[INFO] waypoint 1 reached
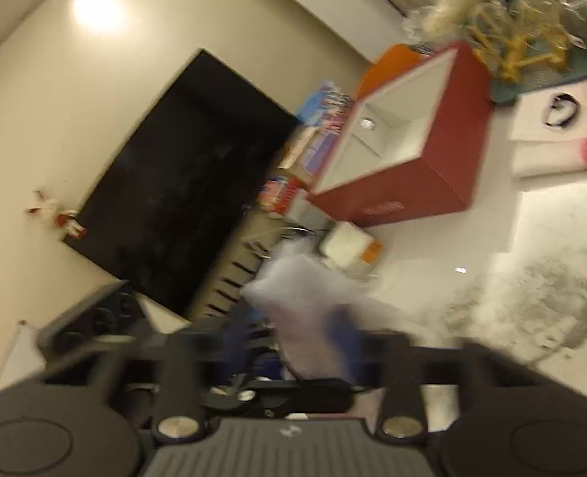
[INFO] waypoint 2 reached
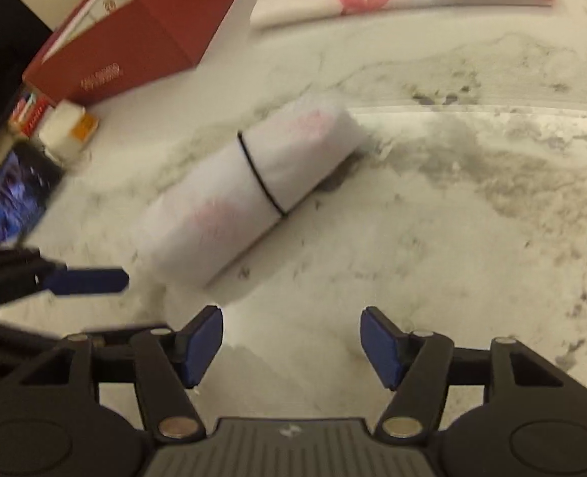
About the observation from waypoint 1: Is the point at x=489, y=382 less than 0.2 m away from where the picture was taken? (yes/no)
yes
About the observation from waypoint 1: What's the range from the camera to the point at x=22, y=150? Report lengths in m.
Estimated at 1.45 m.
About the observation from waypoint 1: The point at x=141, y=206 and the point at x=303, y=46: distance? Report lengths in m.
Just about 1.35 m.
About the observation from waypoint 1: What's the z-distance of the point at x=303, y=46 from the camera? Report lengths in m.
2.10 m.
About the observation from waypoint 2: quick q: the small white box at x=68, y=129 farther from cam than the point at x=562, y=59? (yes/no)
yes
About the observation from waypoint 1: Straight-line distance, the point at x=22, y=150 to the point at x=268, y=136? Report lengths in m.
~1.27 m
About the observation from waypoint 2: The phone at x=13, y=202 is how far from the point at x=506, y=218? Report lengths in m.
Roughly 0.48 m.
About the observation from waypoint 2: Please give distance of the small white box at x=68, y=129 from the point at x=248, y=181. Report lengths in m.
Around 0.32 m, point to point.
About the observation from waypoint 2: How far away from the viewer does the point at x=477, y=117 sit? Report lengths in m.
Somewhere near 0.20 m.
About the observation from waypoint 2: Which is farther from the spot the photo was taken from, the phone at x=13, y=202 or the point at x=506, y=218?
The phone at x=13, y=202 is further away.
